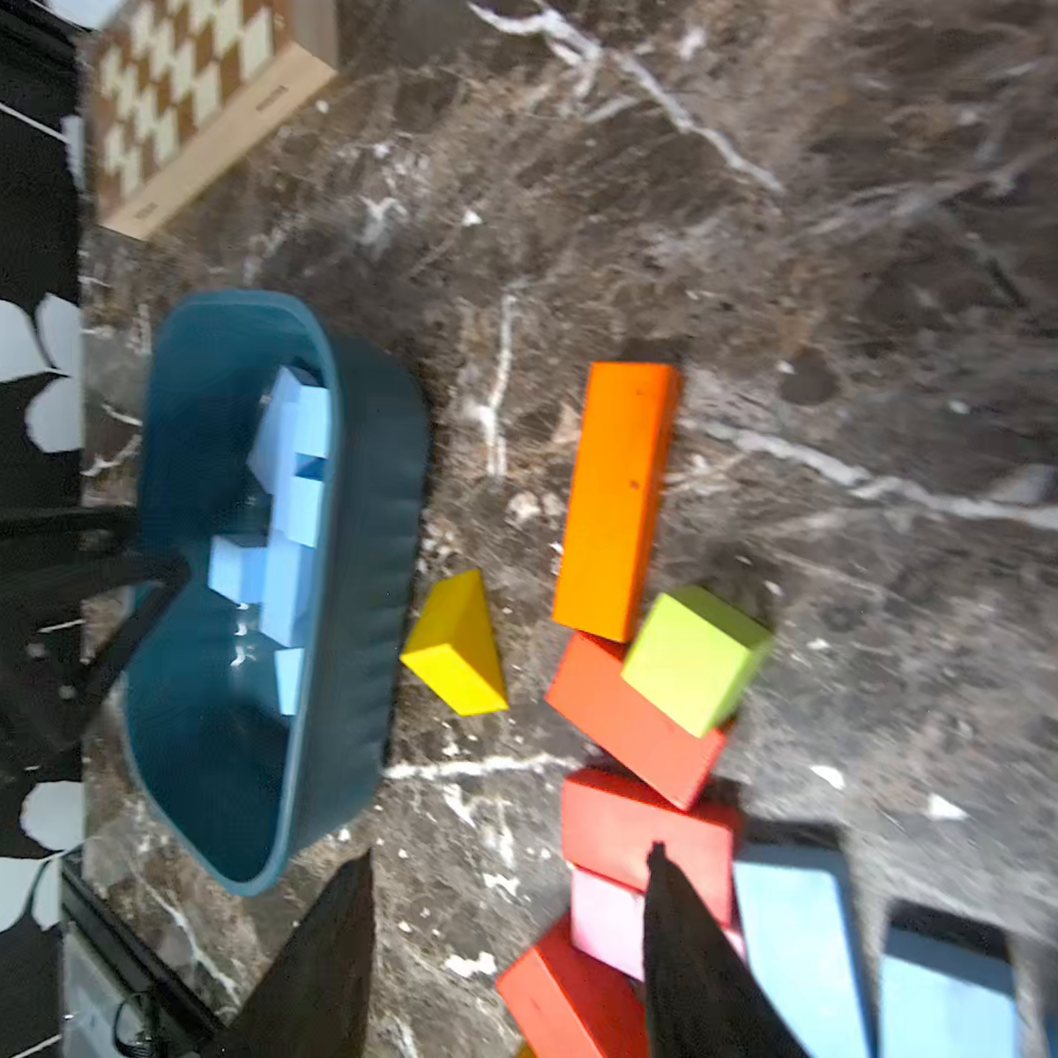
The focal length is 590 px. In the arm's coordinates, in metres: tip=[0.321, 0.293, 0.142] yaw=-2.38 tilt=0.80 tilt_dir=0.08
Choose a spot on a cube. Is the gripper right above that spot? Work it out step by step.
Cube: pixel (700, 648)
Where the gripper would land: (742, 719)
Error right in the image ≈ -0.006 m
Error up in the image ≈ 0.023 m
Image right, in the arm's axes = (cos(yaw), sin(yaw)) = (cos(-2.38), sin(-2.38)) = (-0.724, -0.690)
Image up, in the arm's axes = (-sin(yaw), cos(yaw)) = (0.690, -0.724)
Move = error right * image right + error up * image up = -0.006 * (-0.724, -0.690) + 0.023 * (0.690, -0.724) = (0.020, -0.013) m
Target = tip + move = (0.321, 0.293) + (0.020, -0.013) = (0.341, 0.280) m
Length of the move = sqrt(0.020^2 + (-0.013)^2) = 0.024 m
Lined up (within 0.02 m)? 0.024 >= 0.02, so no
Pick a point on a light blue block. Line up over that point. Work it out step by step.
Light blue block: pixel (947, 989)
Where the gripper would land: (742, 719)
Error right in the image ≈ 0.052 m
Error up in the image ≈ -0.054 m
Image right, in the arm's axes = (cos(yaw), sin(yaw)) = (cos(-2.38), sin(-2.38)) = (-0.724, -0.690)
Image up, in the arm's axes = (-sin(yaw), cos(yaw)) = (0.690, -0.724)
Move = error right * image right + error up * image up = 0.052 * (-0.724, -0.690) + (-0.054) * (0.690, -0.724) = (-0.075, 0.003) m
Target = tip + move = (0.321, 0.293) + (-0.075, 0.003) = (0.246, 0.296) m
Length of the move = sqrt((-0.075)^2 + 0.003^2) = 0.075 m
Lined up before moving (within 0.02 m)? 0.075 >= 0.02, so no
